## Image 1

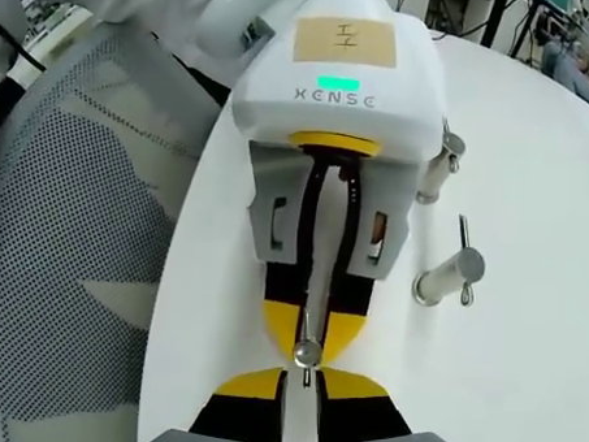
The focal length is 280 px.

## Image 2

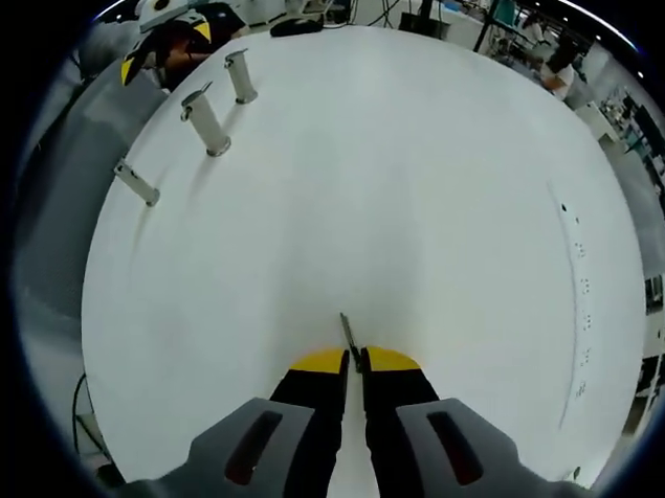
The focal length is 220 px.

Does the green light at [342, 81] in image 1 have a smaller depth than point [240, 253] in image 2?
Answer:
Yes.
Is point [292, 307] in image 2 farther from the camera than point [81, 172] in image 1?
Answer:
No.
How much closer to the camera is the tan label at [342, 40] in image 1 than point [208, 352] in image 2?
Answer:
2.5 in.
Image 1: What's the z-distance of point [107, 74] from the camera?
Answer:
7.0 in.
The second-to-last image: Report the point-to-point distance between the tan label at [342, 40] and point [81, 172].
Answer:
8.7 in.
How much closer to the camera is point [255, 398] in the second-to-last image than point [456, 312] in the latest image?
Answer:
2.0 in.
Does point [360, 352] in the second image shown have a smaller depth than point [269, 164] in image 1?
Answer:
Yes.
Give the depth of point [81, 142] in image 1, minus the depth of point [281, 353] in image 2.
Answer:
2.0 in.
